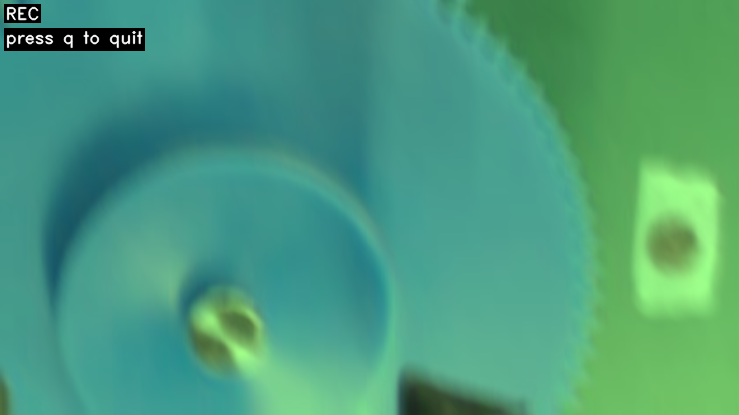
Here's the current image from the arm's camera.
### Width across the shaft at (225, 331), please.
12 mm

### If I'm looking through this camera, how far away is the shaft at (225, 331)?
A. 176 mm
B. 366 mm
A

